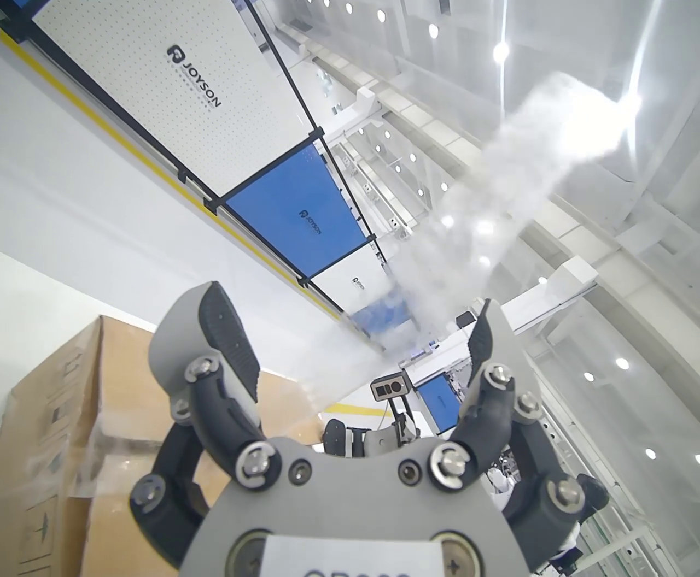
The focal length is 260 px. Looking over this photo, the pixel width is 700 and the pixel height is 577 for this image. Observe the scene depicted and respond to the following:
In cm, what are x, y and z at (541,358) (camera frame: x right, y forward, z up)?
(580.1, 805.5, -221.0)

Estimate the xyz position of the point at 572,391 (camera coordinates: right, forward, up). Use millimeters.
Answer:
(6437, 7457, -3092)

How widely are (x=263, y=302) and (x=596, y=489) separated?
2618mm

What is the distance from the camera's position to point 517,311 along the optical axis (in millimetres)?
6334

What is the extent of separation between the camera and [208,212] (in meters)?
2.115

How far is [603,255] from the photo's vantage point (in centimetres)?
568.0

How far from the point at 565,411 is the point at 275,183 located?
376.02 inches

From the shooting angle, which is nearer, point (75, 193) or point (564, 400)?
point (75, 193)

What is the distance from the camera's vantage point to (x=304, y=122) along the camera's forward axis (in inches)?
77.41

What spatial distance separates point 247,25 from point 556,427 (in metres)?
10.406

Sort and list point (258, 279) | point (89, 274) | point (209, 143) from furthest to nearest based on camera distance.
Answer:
point (258, 279)
point (209, 143)
point (89, 274)

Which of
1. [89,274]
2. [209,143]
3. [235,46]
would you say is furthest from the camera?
[209,143]

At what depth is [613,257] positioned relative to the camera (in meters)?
5.591

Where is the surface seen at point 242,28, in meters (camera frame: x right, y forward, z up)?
(-0.681, 1.435, 1.539)

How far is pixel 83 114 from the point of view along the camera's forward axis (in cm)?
131.0

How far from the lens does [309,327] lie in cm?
285.1

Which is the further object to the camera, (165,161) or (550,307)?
(550,307)

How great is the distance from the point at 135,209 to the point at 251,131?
982 millimetres

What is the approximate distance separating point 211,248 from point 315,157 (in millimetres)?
1134

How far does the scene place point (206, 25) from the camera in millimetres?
1356

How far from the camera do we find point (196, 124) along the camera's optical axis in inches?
67.02

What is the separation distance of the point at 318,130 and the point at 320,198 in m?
0.612

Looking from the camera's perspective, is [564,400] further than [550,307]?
Yes
